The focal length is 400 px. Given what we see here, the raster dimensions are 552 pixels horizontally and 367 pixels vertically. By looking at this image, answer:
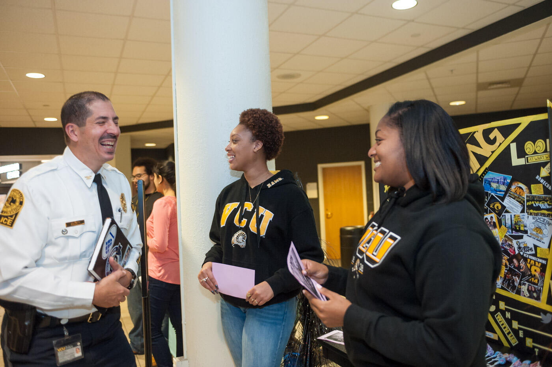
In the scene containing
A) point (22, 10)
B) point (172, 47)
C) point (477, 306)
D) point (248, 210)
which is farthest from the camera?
point (22, 10)

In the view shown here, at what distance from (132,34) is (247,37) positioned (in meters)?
2.41

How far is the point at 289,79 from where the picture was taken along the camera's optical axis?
5910 mm

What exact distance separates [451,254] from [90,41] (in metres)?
4.34

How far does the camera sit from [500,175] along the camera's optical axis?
6.29 feet

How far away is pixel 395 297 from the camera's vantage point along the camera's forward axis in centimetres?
100

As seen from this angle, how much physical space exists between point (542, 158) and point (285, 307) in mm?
1279

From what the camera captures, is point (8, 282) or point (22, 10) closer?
point (8, 282)

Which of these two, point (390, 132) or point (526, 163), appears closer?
point (390, 132)

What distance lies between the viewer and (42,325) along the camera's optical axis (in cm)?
131

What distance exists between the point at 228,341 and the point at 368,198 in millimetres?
7858

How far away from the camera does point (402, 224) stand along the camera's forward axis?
1022mm

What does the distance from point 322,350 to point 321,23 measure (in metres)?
3.14

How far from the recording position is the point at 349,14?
3830 mm

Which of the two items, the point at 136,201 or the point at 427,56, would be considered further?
the point at 427,56

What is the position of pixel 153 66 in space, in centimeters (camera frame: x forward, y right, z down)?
(504, -156, -149)

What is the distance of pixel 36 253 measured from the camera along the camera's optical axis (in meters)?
1.27

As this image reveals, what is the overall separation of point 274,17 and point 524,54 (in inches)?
128

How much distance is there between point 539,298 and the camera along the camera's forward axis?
5.73 feet

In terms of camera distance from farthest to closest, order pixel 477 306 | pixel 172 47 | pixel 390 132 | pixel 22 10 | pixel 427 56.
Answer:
pixel 427 56 > pixel 22 10 > pixel 172 47 > pixel 390 132 > pixel 477 306

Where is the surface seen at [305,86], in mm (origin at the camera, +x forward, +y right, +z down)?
(6309, 467, -1553)

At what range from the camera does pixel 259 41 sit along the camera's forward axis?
2191mm

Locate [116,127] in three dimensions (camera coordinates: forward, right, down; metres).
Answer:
(1.59, -0.64, -0.23)
